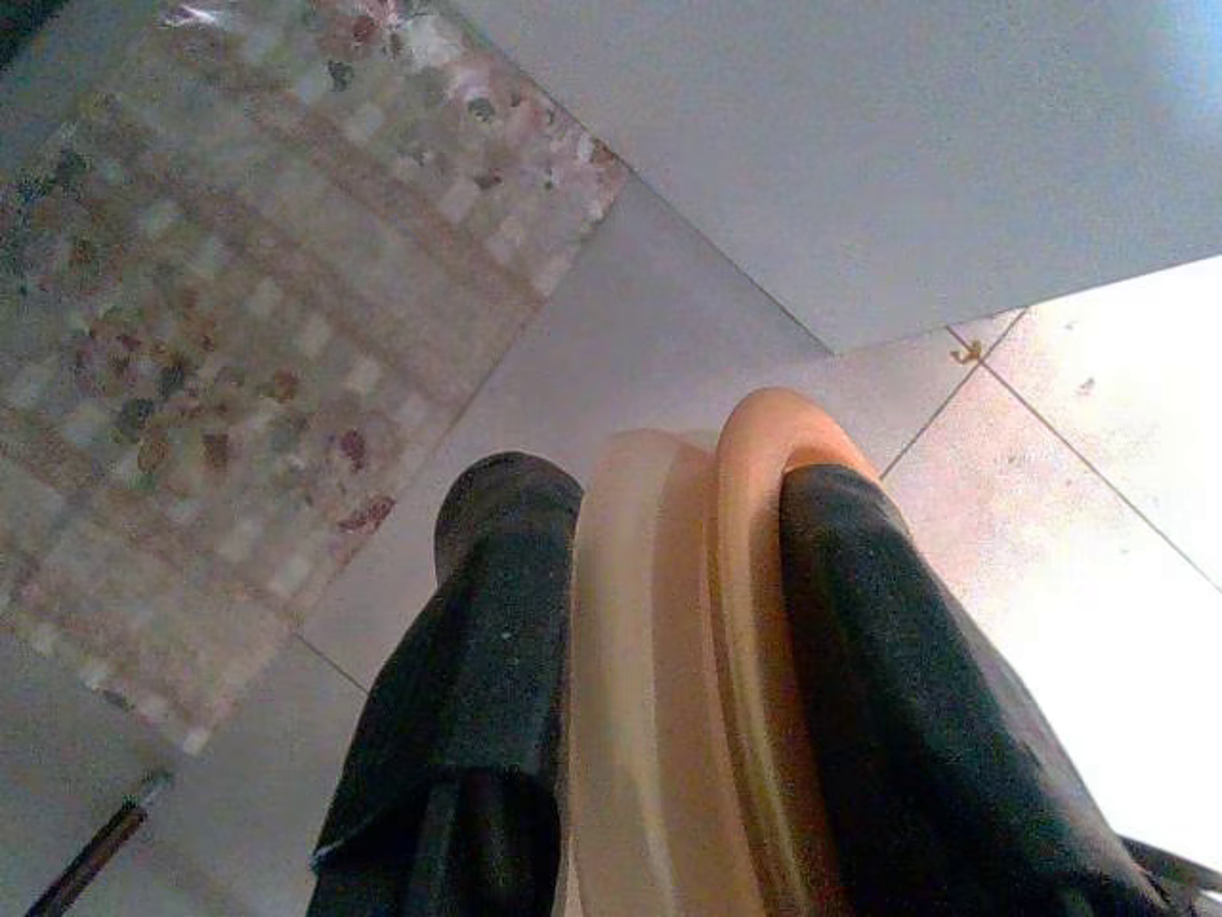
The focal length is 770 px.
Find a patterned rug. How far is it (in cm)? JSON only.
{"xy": [287, 239], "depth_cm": 64.6}
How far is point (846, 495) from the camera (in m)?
0.08
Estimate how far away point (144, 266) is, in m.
0.64
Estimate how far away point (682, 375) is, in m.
0.68
